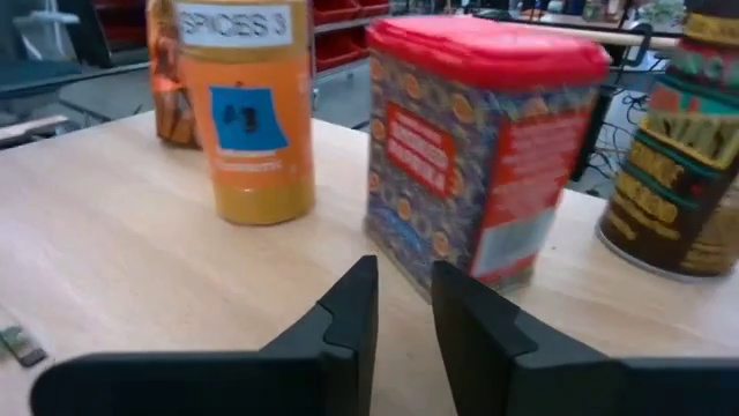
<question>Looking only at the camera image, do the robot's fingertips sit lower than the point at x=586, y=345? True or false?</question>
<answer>False.</answer>
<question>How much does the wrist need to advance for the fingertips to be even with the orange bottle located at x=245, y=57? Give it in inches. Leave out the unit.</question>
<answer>1.5</answer>
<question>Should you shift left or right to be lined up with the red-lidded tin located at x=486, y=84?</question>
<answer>right</answer>
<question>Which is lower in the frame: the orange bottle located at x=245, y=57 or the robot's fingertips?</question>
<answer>The robot's fingertips.</answer>
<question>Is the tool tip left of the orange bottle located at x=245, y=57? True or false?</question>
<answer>False.</answer>
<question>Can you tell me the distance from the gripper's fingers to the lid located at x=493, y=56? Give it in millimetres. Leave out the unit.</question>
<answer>61</answer>
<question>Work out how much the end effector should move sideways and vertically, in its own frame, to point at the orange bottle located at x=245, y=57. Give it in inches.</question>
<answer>2.1 to the left / 2.4 up</answer>
